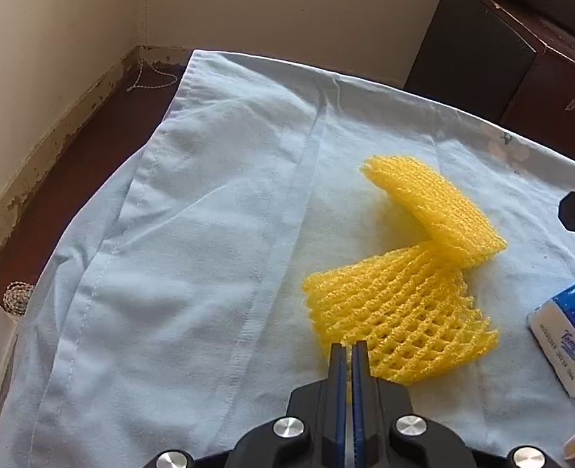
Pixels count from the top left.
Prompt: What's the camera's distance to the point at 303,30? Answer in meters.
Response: It's 1.095 meters away.

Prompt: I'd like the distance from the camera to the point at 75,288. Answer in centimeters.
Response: That's 13.4 centimeters.

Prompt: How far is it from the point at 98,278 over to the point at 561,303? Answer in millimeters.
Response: My estimate is 211 millimeters.

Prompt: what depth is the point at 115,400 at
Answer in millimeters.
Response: It's 118 millimeters away.

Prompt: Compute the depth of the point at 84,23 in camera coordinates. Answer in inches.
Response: 31.6 inches, roughly.

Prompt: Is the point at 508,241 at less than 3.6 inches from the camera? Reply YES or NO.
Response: NO

